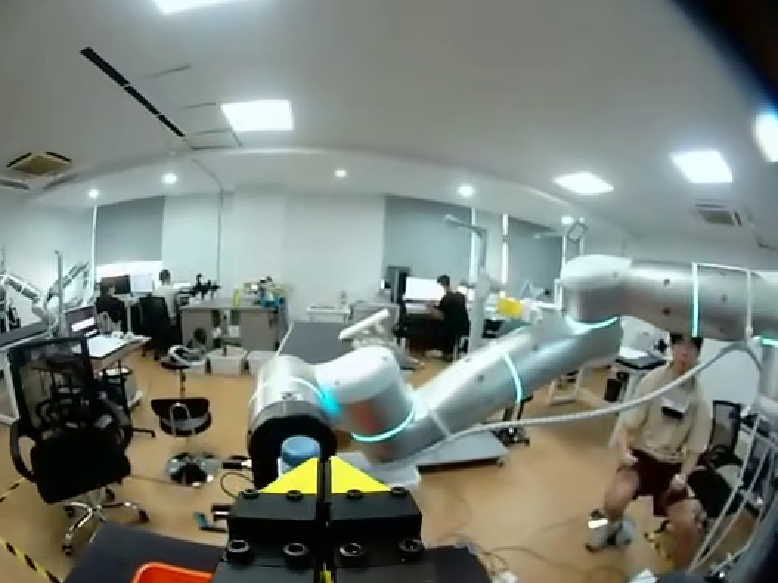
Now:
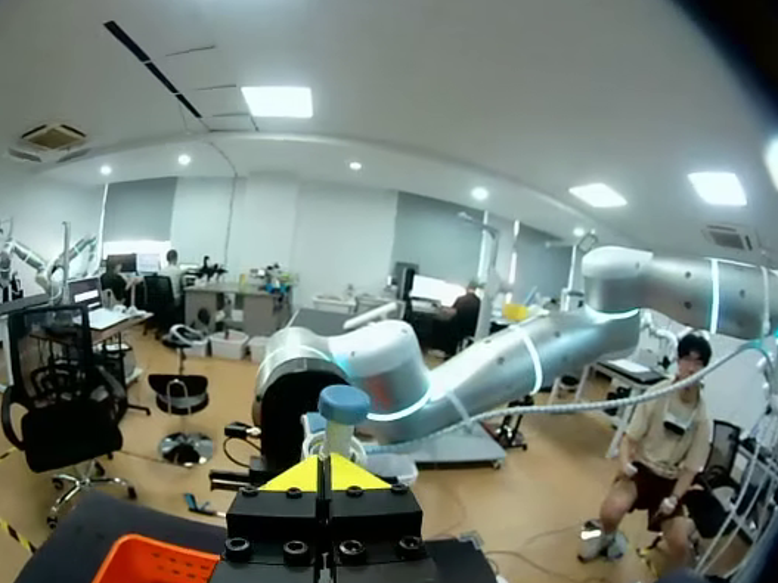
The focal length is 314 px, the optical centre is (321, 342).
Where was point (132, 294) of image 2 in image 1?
[128, 316]
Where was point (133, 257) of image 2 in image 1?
[126, 278]
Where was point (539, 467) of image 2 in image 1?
[542, 461]
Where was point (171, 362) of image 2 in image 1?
[172, 383]
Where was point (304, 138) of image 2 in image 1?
[288, 149]
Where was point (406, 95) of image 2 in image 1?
[385, 100]
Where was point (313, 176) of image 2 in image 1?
[299, 186]
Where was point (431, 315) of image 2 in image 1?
[426, 316]
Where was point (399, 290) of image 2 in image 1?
[392, 293]
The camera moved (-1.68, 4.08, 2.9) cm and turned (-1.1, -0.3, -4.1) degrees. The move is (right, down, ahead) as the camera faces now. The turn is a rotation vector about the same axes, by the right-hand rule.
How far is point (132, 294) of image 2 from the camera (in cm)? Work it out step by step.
In image 1: (128, 316)
Lens distortion: too large to triangulate
Depth by eye ≈ 412.2 cm
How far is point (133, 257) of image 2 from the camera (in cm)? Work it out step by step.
In image 1: (126, 278)
Lens distortion: too large to triangulate
Depth by eye ≈ 455.1 cm
